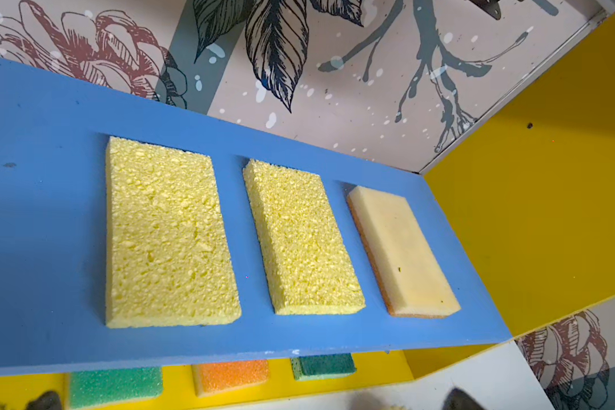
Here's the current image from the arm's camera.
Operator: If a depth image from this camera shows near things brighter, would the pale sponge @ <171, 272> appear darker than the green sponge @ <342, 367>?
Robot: no
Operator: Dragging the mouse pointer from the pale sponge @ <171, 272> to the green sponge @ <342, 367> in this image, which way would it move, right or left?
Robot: right
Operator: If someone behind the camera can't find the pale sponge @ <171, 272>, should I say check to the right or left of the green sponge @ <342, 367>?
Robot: left
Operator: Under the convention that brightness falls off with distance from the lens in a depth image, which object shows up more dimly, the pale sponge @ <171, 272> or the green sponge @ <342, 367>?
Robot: the green sponge
